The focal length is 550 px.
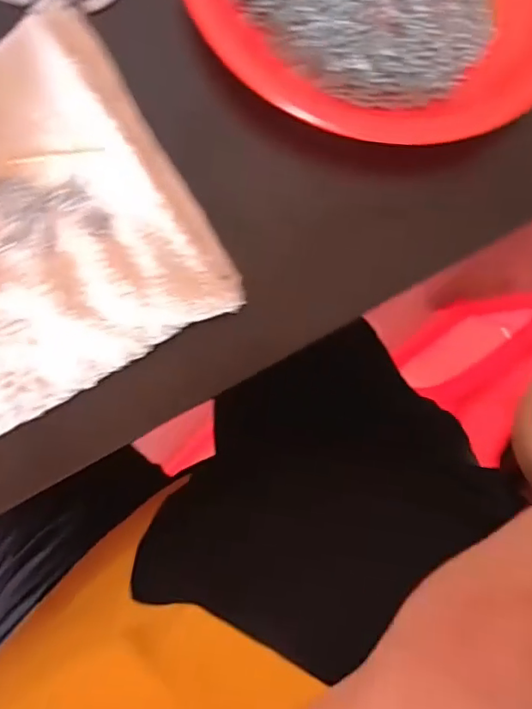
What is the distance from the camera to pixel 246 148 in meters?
0.314

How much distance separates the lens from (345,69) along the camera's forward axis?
0.965 feet

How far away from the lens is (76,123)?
273mm

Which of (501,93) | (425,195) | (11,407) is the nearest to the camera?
(11,407)

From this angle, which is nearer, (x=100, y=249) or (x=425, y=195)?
(x=100, y=249)

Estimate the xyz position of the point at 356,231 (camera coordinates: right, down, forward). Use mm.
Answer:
(57, -78, 338)

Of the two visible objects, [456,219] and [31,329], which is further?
[456,219]

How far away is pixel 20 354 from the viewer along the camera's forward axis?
0.846ft

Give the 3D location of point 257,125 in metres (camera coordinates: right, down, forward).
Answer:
(-0.004, -0.132, 0.310)

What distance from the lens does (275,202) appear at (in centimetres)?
32.5

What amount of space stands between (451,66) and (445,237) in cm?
9.7

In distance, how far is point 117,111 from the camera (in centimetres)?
27.4

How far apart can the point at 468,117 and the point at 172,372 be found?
21.7 centimetres

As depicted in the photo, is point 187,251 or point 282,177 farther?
point 282,177

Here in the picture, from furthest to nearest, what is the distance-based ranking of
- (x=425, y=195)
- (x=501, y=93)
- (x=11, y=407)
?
1. (x=425, y=195)
2. (x=501, y=93)
3. (x=11, y=407)

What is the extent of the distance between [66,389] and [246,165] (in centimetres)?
16.0

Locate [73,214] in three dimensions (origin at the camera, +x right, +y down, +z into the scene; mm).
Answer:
(-94, -70, 273)

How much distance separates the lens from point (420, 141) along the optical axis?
29.1 cm

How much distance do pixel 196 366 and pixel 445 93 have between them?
0.683ft

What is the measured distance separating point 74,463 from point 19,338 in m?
0.071

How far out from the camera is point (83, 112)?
27.2 centimetres

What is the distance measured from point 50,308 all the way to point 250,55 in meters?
0.167

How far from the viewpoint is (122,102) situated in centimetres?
27.8
